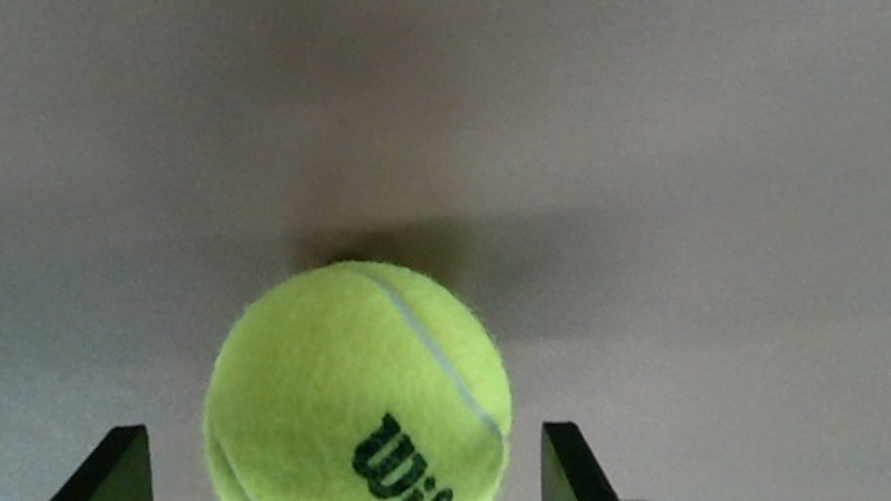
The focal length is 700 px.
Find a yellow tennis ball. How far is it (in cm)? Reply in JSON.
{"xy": [358, 446], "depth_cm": 12.5}
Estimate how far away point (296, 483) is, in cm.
12.6
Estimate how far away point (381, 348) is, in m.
0.133
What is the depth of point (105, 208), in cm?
16.6
